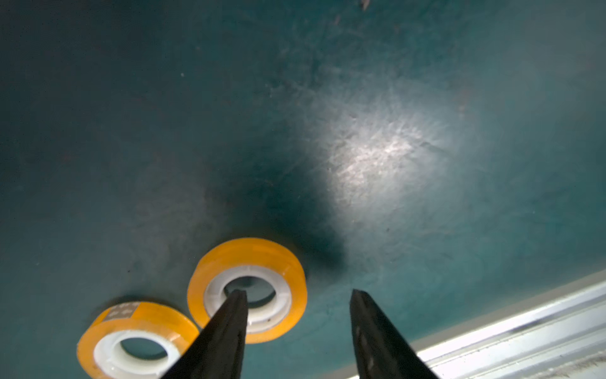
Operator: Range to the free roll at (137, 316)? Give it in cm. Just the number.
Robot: 9.6
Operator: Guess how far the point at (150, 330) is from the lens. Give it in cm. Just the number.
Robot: 9.8
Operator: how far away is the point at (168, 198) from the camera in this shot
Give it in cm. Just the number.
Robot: 8.3
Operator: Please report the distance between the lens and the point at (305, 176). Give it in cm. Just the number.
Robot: 8.4
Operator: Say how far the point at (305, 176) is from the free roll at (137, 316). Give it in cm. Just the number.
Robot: 9.7
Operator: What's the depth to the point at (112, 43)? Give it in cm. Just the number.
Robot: 6.4
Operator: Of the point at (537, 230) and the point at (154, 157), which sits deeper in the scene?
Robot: point at (537, 230)
